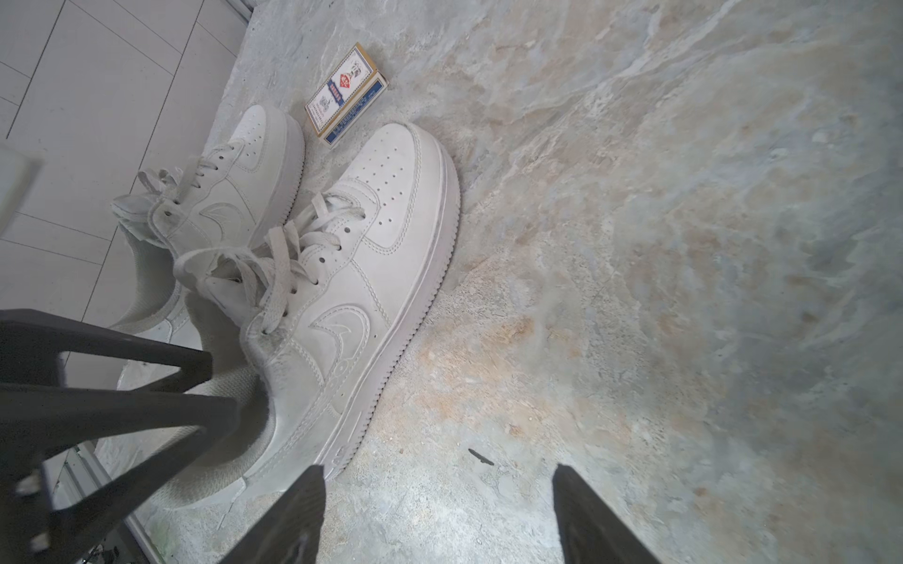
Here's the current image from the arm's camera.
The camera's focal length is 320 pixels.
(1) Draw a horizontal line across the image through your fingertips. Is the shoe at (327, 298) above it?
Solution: yes
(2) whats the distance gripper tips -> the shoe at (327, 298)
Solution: 16.1 cm
